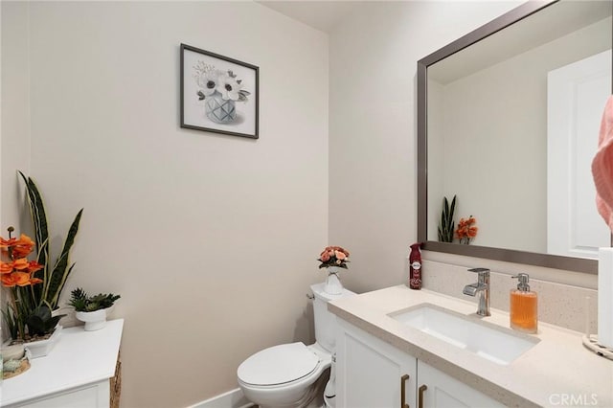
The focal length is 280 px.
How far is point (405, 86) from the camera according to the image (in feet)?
5.01

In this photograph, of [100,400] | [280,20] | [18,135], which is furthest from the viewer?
[280,20]

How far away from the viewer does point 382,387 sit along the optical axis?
0.95 metres

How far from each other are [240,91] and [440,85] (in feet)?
3.74

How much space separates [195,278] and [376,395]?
1.12 metres

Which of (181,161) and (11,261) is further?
(181,161)

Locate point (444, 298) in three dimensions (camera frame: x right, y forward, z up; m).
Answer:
(0.63, 1.28, -0.43)

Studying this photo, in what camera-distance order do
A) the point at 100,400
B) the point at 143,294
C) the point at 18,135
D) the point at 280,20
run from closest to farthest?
the point at 100,400, the point at 18,135, the point at 143,294, the point at 280,20

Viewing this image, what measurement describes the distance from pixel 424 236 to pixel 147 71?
1.69m

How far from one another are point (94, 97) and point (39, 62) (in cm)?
23

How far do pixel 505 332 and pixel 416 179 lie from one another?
2.54 ft

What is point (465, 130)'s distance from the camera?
4.19 feet

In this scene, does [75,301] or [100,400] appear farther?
[75,301]

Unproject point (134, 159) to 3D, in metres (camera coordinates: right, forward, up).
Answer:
(-0.90, 1.47, 0.23)

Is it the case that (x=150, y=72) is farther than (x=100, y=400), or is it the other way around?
(x=150, y=72)

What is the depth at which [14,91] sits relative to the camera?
1.18 m

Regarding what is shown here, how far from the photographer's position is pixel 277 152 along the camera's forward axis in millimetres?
1904

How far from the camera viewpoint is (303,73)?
2.02 metres

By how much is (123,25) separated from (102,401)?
167 cm

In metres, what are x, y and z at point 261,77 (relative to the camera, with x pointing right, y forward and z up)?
(-0.30, 1.84, 0.83)

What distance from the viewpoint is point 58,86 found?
1.30m

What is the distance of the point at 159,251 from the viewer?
5.00 ft

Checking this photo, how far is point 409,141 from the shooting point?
1.51 meters
